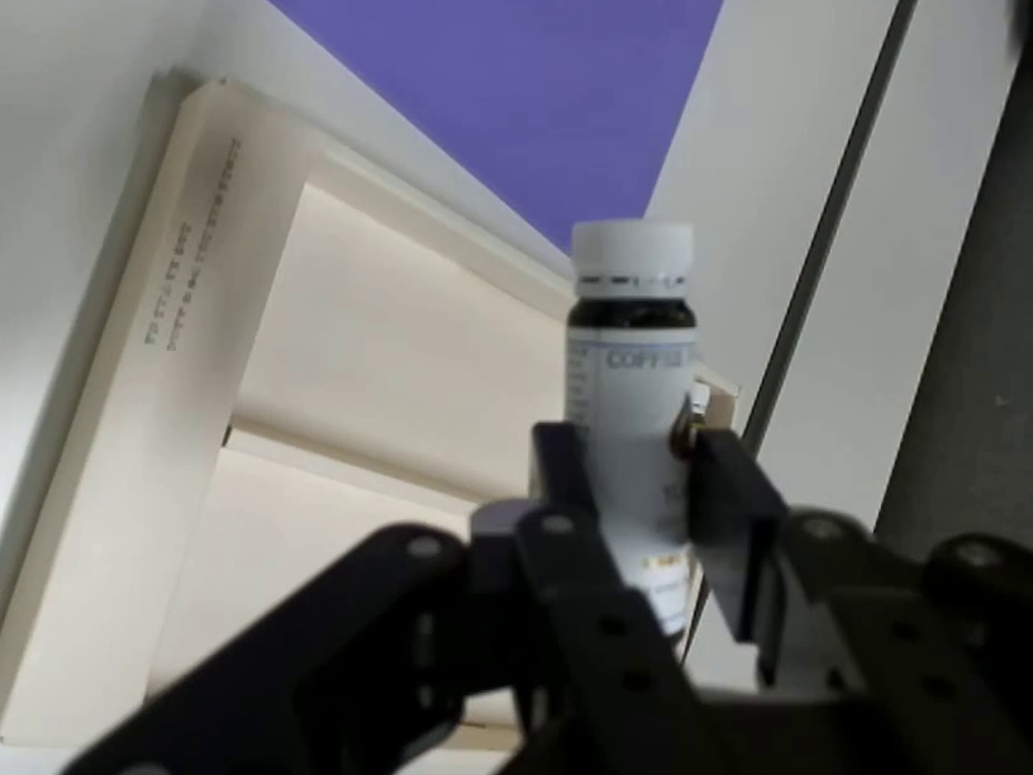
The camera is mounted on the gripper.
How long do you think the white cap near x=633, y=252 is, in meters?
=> around 0.021 m
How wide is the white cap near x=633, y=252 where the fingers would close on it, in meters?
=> around 0.014 m
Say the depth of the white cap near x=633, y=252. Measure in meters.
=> around 0.163 m
